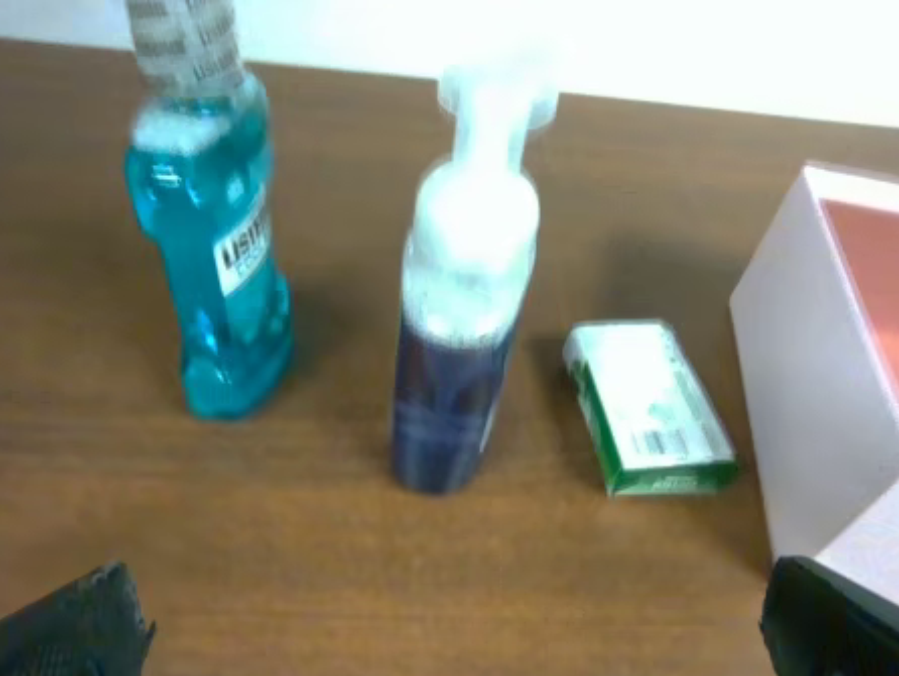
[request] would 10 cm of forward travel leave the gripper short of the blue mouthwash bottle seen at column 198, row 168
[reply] yep
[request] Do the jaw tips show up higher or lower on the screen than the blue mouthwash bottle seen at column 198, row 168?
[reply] The jaw tips are lower in the picture.
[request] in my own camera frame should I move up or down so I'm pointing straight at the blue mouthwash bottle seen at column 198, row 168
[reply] To aim directly at the blue mouthwash bottle seen at column 198, row 168, the end effector must shift, in its own camera frame, up.
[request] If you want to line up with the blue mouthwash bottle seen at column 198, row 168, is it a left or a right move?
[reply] From the hand's current position, the blue mouthwash bottle seen at column 198, row 168 is to the left.
